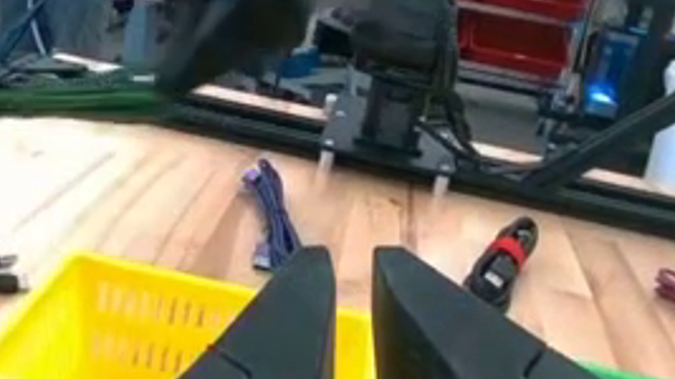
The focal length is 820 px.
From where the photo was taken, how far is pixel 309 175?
74.8cm

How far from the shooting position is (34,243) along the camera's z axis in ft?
1.720

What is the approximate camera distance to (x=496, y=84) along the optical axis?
426.8 centimetres

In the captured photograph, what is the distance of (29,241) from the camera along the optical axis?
523 millimetres

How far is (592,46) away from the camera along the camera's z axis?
4152mm

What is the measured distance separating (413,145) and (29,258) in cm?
40.3

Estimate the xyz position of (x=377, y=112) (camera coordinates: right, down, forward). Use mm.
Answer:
(37, -74, 783)

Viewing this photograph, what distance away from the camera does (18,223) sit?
0.542m

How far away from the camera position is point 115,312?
387mm

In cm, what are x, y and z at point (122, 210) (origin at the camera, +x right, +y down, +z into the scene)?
(-16.0, 1.5, 59.8)

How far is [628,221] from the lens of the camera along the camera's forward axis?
79.0 cm

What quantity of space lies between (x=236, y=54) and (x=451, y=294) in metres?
0.357

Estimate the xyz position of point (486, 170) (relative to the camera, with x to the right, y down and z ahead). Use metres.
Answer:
(0.140, -0.019, 0.791)

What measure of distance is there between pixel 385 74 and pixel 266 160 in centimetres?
14.3

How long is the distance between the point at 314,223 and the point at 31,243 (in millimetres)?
220

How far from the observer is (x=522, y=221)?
0.683 metres

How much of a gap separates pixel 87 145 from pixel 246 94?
0.739 feet

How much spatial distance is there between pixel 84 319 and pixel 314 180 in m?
0.371
